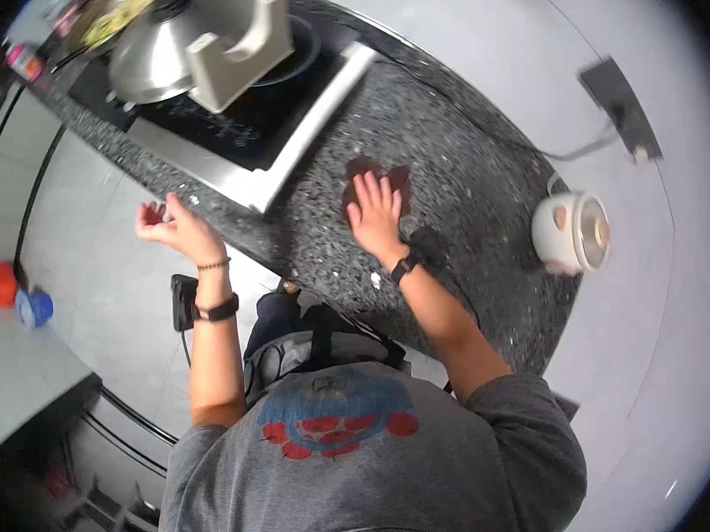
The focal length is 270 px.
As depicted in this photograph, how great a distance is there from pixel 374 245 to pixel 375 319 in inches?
6.34

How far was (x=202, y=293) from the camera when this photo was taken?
28.8 cm

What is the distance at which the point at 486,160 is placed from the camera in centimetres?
59.9

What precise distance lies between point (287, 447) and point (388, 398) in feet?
0.345

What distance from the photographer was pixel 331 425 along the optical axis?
19.9 centimetres

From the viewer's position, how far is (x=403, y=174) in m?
0.543

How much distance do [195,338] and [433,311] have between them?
0.349 metres

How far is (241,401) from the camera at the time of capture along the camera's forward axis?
0.299 meters

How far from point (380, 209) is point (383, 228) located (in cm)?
4.3

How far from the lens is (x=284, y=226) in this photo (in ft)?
1.634

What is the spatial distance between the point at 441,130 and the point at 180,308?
2.074 ft

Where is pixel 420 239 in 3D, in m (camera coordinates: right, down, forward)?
(0.112, -0.045, 0.453)

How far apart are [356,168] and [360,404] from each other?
0.436 meters

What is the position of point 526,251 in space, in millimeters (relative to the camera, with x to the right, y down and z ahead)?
(473, -38, 642)

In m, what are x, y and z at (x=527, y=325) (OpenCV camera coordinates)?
(0.491, 0.172, 0.652)

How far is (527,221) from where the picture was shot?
0.638 metres

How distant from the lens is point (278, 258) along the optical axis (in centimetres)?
50.1

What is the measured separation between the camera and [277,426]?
0.198m
